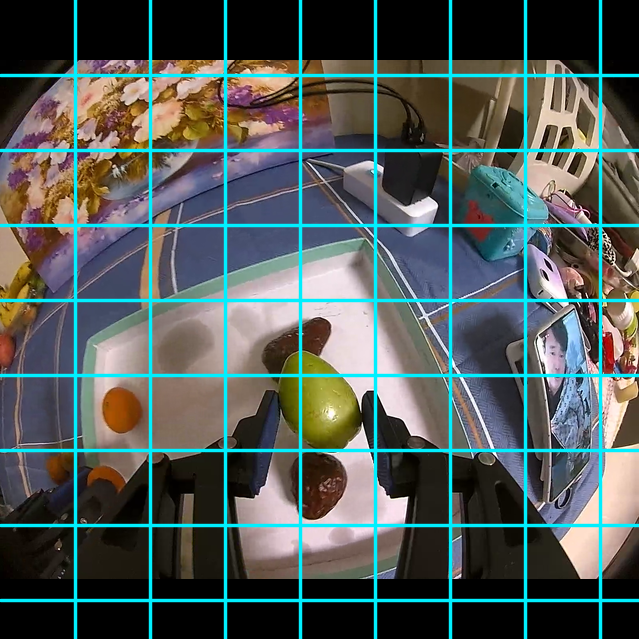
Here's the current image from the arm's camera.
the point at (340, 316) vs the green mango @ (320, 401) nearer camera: The green mango @ (320, 401)
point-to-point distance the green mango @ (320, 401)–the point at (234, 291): 0.13 metres
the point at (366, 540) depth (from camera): 0.12 metres
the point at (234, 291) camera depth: 0.19 metres
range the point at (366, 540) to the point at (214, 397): 0.15 metres
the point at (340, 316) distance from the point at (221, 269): 0.12 metres
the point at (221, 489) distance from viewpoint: 0.06 metres
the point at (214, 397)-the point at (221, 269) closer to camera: The point at (214, 397)
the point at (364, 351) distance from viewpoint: 0.18 metres
